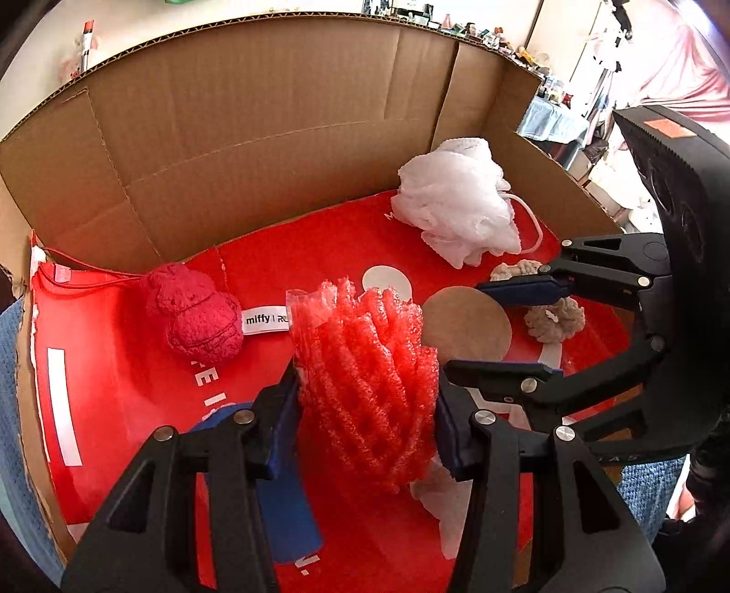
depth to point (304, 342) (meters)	0.085
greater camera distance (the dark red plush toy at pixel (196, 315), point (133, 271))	point (133, 271)
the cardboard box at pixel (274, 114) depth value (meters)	0.119
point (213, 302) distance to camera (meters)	0.122
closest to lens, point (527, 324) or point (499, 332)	point (499, 332)
